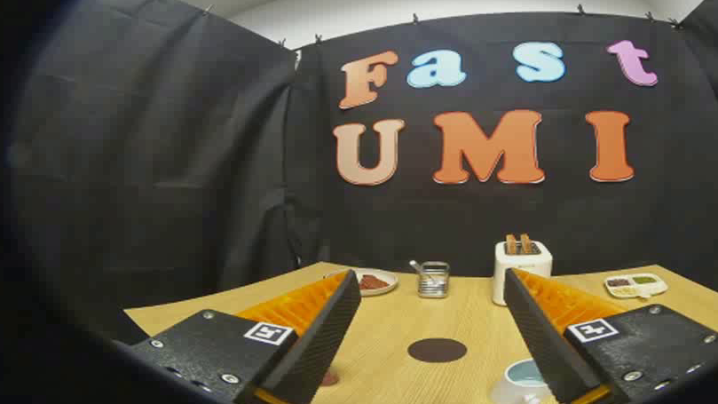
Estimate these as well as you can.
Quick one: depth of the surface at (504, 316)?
44.4 cm

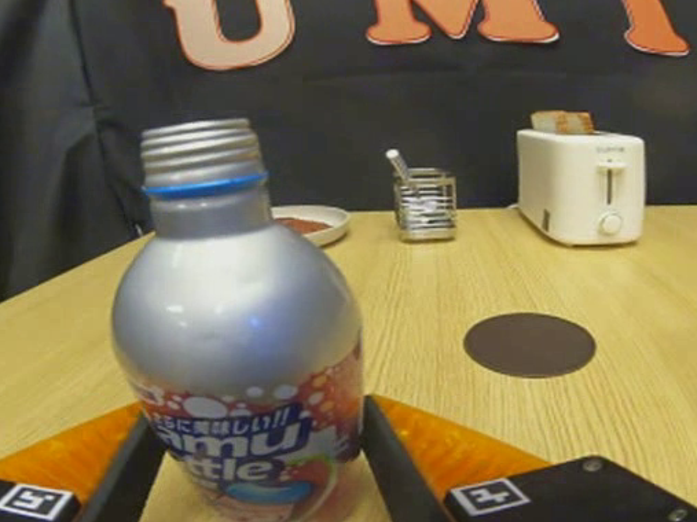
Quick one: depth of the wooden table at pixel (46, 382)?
22.7 cm

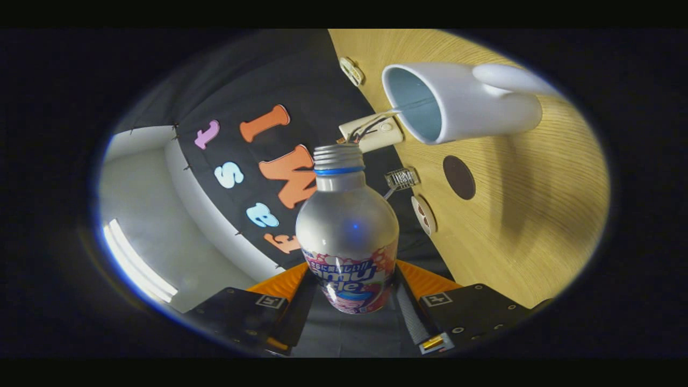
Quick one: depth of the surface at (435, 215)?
49.0 cm

